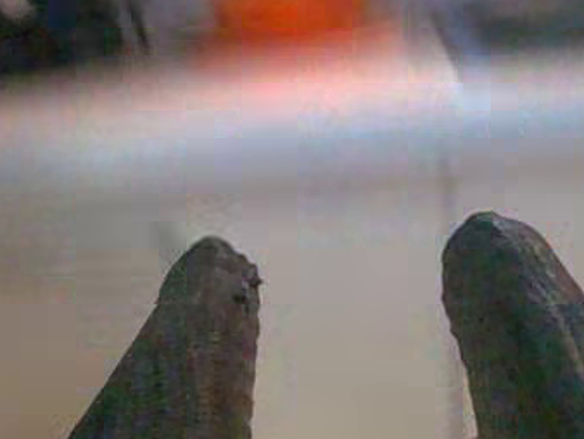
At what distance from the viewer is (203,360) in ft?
0.236

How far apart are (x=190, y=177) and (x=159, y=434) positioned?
1.396 ft

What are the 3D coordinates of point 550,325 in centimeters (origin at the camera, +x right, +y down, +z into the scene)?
(2.6, 1.1, 7.1)

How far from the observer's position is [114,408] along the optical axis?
68 millimetres

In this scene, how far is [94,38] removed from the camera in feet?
2.469

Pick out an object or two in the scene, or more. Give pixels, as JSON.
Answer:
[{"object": "orange bowl", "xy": [287, 0]}]

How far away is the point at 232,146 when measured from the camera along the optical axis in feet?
1.534

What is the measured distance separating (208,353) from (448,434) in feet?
1.687

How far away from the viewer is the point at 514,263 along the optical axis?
0.270ft

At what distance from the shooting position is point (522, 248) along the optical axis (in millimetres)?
84

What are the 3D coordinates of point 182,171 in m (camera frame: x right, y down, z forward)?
(-0.075, -0.032, 0.483)

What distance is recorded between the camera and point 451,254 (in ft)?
0.329

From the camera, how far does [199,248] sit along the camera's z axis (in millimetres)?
98

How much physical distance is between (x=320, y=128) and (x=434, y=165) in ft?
0.252
